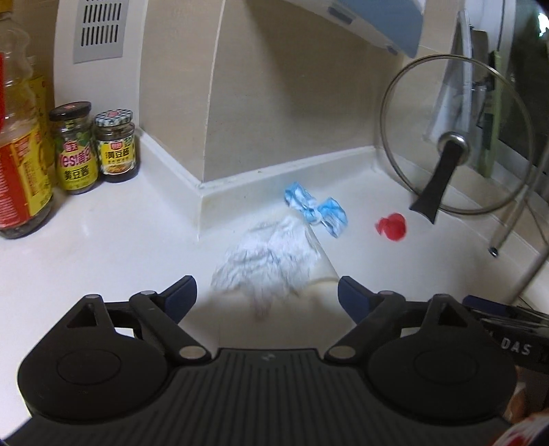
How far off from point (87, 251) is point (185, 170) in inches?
5.81

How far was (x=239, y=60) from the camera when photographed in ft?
0.678

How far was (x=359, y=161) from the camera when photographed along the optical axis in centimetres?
49.5

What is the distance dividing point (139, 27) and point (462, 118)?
0.643 metres

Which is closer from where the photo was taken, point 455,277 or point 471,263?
point 455,277

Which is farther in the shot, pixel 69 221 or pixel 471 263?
pixel 471 263

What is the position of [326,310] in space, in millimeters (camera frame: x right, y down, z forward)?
(57, 91, 233)

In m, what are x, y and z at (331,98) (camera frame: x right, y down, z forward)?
(0.093, -0.171, 0.336)

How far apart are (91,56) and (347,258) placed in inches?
18.27

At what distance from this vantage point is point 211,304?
0.217 metres

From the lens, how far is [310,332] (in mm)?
212

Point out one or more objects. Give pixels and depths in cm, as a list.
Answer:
- white tabletop (103, 247): 23.9 cm
- crumpled white tissue (271, 254): 22.7 cm

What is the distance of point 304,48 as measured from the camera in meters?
0.247

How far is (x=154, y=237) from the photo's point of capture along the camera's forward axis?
0.270 m

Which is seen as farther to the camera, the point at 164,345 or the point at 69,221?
the point at 69,221

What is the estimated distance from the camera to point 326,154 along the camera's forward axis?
16.15 inches

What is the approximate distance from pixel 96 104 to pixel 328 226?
398 mm

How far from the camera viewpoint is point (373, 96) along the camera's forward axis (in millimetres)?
417
